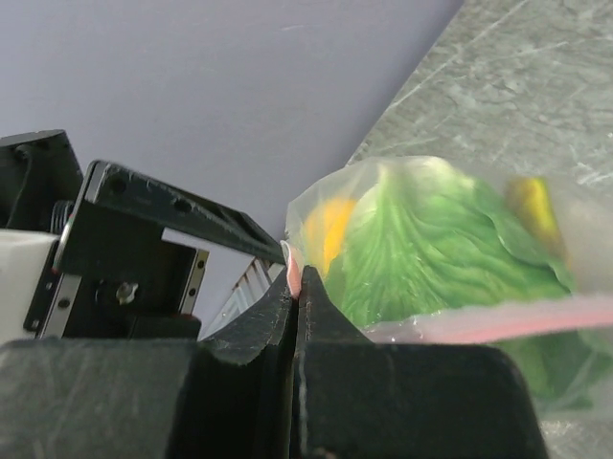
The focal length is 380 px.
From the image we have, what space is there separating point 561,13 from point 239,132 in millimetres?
394

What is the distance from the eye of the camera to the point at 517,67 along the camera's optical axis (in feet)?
1.352

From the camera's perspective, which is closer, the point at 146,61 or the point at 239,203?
the point at 146,61

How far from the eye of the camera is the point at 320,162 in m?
0.601

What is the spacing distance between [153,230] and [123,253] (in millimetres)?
21

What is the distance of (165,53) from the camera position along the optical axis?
1.378ft

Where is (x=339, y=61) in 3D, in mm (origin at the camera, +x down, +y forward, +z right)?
(-225, 508, 35)

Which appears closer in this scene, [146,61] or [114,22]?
[114,22]

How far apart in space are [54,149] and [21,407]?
0.256 meters

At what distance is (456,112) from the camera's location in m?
0.458

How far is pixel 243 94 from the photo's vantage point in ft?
1.591

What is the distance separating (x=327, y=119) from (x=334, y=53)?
93 millimetres

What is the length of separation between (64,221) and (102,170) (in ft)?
0.239

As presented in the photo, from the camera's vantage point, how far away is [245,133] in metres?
0.521

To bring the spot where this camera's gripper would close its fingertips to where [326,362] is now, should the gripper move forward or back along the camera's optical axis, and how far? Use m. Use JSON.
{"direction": "back", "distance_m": 0.117}

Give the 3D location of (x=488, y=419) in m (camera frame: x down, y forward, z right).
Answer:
(0.015, 0.030, 0.014)

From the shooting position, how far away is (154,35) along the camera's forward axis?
15.97 inches

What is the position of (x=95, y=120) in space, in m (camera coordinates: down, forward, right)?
(-0.124, 0.432, -0.253)

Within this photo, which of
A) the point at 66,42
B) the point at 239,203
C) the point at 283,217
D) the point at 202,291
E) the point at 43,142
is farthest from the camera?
the point at 202,291

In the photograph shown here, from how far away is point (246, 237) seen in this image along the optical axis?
0.691 ft

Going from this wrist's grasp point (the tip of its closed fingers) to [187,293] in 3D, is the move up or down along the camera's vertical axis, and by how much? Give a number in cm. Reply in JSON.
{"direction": "down", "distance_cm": 2.5}

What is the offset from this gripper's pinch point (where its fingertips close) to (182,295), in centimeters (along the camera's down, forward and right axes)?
(2.5, 9.5, -8.0)

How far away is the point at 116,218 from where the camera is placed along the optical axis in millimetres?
197

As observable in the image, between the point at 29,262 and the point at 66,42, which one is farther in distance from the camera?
the point at 66,42

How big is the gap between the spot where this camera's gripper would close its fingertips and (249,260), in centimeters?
56.2

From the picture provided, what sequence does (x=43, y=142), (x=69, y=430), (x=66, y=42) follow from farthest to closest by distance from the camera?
1. (x=66, y=42)
2. (x=43, y=142)
3. (x=69, y=430)

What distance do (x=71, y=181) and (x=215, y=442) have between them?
0.260m
